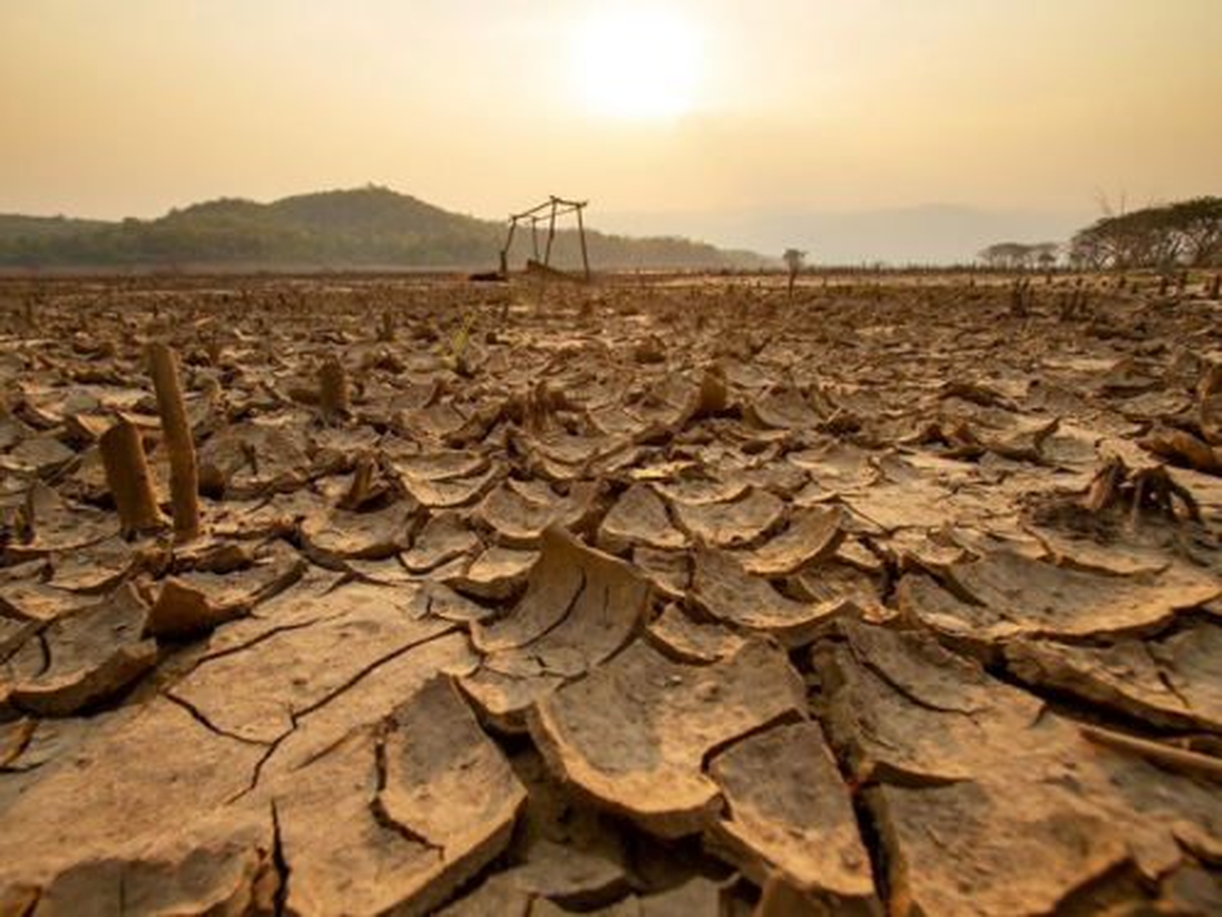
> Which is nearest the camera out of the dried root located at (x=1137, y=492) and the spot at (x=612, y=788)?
the spot at (x=612, y=788)
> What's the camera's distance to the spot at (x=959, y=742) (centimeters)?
61.8 cm
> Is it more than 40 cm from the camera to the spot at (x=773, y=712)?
yes
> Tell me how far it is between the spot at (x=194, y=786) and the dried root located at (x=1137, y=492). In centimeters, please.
104.3 cm
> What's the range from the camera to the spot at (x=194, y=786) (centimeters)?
62.7 cm
